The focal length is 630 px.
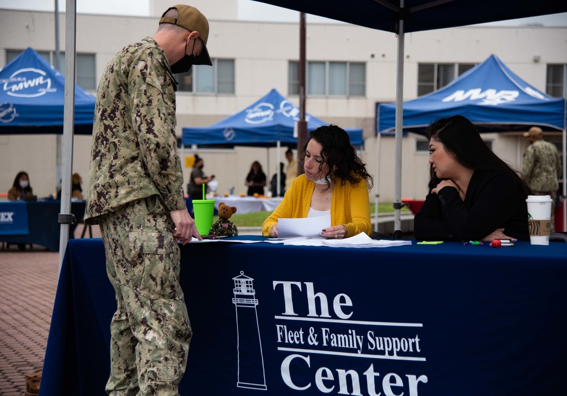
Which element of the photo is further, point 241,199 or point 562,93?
point 562,93

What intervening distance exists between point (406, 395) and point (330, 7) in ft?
9.78

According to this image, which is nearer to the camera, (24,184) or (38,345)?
(38,345)

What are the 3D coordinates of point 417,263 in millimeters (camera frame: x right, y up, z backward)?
(581, -285, -2748)

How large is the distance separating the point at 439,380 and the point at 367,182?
1.61 m

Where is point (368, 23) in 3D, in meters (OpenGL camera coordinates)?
(0.69, 1.41, -5.10)

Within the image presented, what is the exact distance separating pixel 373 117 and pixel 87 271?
24376 mm

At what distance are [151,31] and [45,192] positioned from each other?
7624mm

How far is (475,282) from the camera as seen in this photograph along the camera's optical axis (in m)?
2.65

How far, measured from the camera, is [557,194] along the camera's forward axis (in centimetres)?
1058

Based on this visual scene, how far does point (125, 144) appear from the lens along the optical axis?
9.16 feet

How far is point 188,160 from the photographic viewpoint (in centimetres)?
2188

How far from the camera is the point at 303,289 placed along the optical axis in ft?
9.77

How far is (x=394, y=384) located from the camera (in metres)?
2.81

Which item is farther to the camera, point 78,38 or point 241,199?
point 78,38

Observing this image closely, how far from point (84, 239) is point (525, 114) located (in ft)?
25.6

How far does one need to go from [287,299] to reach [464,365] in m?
0.85

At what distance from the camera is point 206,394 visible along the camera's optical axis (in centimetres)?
325

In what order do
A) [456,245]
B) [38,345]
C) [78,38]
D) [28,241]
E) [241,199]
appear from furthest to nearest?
[78,38] > [241,199] > [28,241] > [38,345] > [456,245]

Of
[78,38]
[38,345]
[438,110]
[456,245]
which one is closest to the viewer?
[456,245]

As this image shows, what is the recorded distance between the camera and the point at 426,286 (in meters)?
2.74

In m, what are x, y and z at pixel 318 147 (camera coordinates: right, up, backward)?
(0.22, 0.31, -3.92)

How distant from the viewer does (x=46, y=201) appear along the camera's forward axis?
37.3ft
